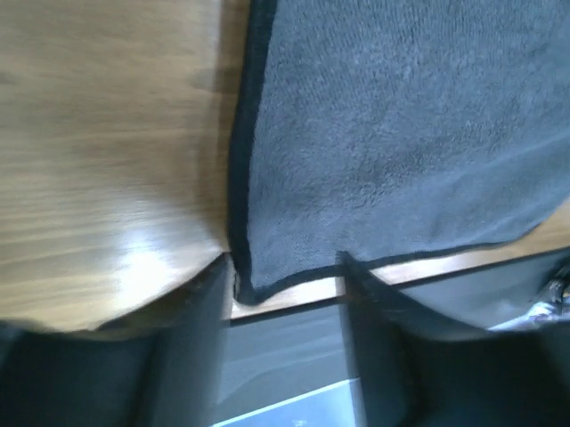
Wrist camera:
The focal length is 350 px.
Camera distance of the point at (402,76)? Reply in plain English.
The camera sees the point at (402,76) at a depth of 14.8 cm.
Can you measure the point at (402,76) to the point at (306,380)? Reply in plain English.
The distance from the point at (402,76) to the point at (306,380) is 24.0 cm.
I want to know how far the point at (288,108) is from the camera. Reply in plain English.
The depth of the point at (288,108) is 13.5 cm.
Checking: how far is the point at (508,92) from the point at (85,268)? Reply in plain English.
Measured point to point, the point at (508,92) and the point at (85,268) are 21.9 cm apart.
Depth reading at the point at (545,36)? Reply in plain English.
Seen from the camera, the point at (545,36) lies at a depth of 16.5 cm.
the camera and the point at (85,268) more than 6 cm apart? True or false?
True
